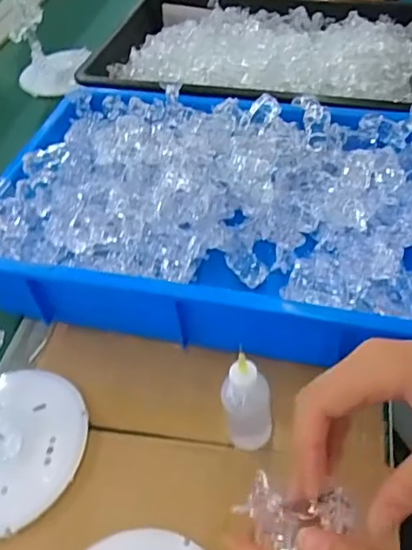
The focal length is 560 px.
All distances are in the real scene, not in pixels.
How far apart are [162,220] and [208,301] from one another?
135 millimetres

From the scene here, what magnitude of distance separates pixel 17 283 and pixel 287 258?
24.0 centimetres

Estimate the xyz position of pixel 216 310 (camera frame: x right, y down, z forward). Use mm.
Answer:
(9, 26, 434)

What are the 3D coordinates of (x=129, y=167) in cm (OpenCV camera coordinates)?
(-7.7, -11.0, 56.6)

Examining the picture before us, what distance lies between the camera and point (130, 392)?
1.581ft

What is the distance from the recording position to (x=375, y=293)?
0.473m

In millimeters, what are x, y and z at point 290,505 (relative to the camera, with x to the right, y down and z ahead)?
(44, 116, 296)

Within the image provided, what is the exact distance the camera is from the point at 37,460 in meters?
0.447

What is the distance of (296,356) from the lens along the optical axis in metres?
0.480

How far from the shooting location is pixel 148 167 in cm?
56.0

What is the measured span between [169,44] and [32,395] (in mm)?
464

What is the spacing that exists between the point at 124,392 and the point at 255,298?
14.5cm

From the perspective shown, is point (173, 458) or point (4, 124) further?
point (4, 124)

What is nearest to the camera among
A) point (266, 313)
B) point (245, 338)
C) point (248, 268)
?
point (266, 313)

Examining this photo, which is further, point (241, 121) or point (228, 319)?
point (241, 121)

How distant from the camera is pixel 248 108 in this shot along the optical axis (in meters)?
0.584

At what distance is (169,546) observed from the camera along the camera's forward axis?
400mm

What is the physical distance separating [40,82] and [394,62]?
518 mm

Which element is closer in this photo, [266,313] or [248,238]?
[266,313]

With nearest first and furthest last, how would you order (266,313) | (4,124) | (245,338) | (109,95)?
1. (266,313)
2. (245,338)
3. (109,95)
4. (4,124)

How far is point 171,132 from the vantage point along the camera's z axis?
0.572 metres

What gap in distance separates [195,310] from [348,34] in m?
0.427

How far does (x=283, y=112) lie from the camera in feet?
1.833
